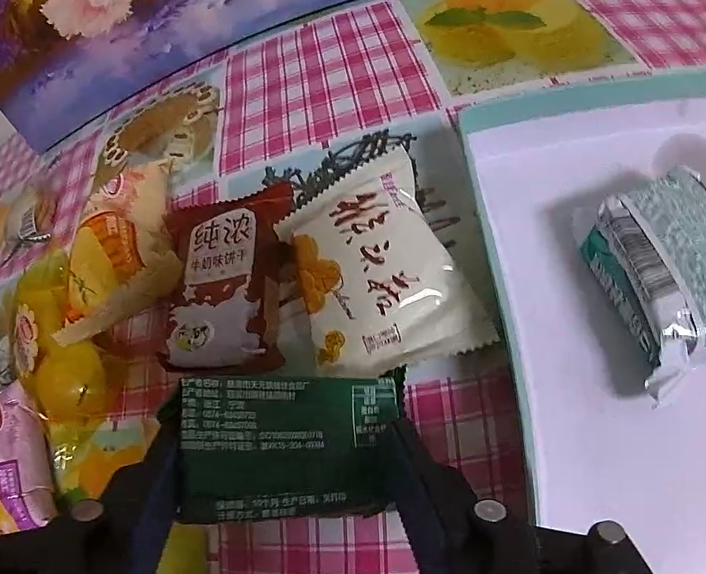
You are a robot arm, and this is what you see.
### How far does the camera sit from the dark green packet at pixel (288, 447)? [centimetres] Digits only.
11.1

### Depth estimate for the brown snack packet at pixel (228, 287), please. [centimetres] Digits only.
16.1

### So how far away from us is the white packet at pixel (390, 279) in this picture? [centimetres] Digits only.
15.0

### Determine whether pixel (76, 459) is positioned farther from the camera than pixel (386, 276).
Yes.

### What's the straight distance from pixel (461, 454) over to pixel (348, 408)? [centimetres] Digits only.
4.7

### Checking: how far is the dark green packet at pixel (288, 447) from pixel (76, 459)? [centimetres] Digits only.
15.0

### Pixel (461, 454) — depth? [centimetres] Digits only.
13.6

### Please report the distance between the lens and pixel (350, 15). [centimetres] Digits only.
25.3

